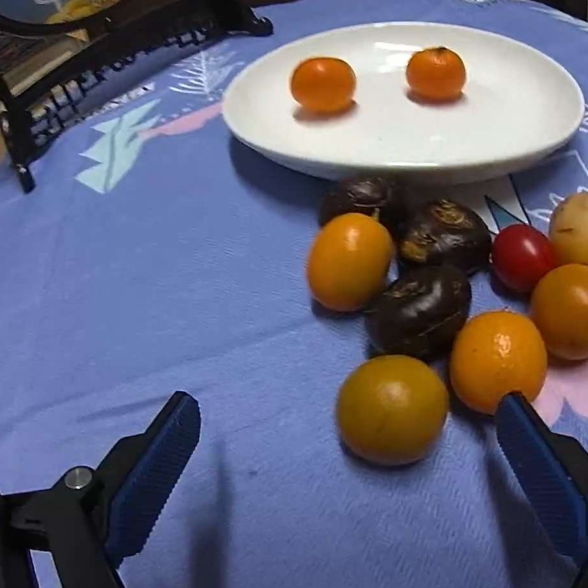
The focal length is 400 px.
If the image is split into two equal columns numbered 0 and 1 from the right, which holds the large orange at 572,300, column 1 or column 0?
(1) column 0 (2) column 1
(1) column 0
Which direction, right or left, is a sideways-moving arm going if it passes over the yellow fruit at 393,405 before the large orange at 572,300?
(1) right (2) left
(1) right
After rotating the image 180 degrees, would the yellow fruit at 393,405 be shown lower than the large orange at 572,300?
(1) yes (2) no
(2) no
